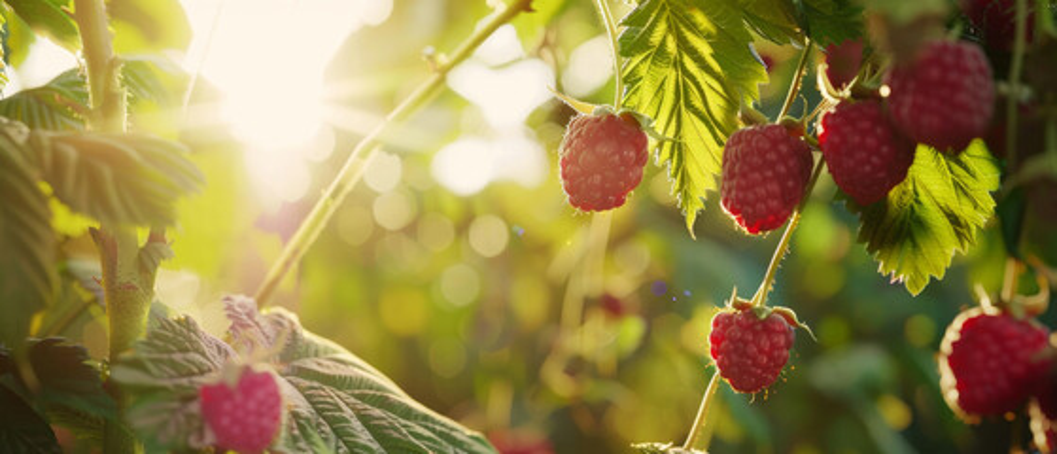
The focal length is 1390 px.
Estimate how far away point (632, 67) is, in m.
0.34
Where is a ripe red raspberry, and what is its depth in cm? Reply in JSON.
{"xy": [942, 95], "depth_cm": 23.3}
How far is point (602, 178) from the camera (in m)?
0.33
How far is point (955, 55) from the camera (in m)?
0.24
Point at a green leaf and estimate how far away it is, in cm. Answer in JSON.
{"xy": [116, 174], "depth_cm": 25.3}
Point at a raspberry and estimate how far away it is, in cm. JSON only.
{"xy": [991, 364], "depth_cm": 25.9}
